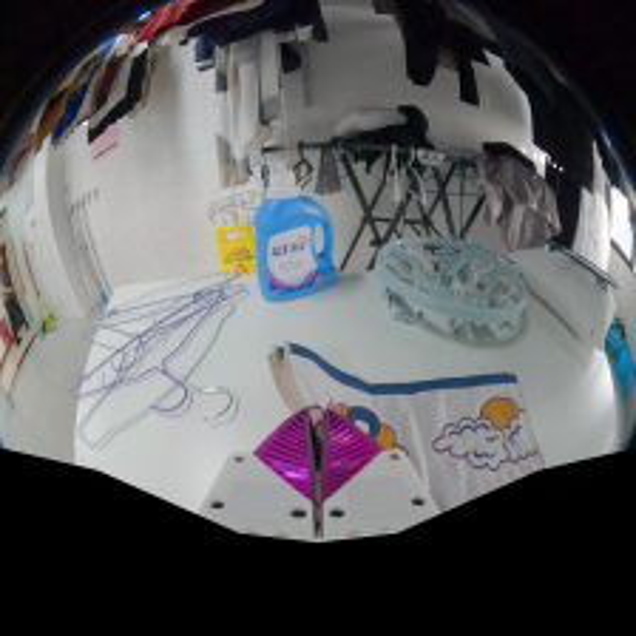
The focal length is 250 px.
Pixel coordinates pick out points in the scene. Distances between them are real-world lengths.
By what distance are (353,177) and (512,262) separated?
70.8 cm

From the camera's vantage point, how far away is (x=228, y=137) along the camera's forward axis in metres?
0.67

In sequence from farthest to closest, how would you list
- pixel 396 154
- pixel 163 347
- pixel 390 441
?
pixel 396 154, pixel 163 347, pixel 390 441

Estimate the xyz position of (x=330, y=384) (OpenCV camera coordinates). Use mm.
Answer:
(15, 84, 302)

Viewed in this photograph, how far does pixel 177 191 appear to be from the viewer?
1319 millimetres

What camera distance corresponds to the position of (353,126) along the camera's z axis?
90.9 cm

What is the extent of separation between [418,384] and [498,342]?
0.20 meters

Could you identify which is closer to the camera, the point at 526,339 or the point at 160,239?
the point at 526,339

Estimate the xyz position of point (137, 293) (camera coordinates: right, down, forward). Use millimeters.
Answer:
(-478, -61, 527)

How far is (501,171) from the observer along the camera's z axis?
69.4 centimetres

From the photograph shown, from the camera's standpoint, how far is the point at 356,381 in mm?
304

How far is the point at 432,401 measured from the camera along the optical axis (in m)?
0.26

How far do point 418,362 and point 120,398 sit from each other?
1.485ft

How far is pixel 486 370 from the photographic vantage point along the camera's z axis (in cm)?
30.0

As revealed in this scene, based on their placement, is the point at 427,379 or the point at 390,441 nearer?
the point at 390,441

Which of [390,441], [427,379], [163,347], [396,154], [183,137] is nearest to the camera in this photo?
[390,441]

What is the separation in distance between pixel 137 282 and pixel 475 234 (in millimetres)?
2740

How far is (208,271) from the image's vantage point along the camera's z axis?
67.71 inches

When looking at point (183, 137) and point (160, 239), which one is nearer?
point (183, 137)

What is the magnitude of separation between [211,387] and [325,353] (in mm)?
166

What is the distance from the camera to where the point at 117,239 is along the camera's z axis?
1.48 metres

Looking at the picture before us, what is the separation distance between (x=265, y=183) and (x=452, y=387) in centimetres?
84.7

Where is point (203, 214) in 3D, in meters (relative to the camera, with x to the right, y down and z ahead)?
(-0.777, -0.692, 1.444)
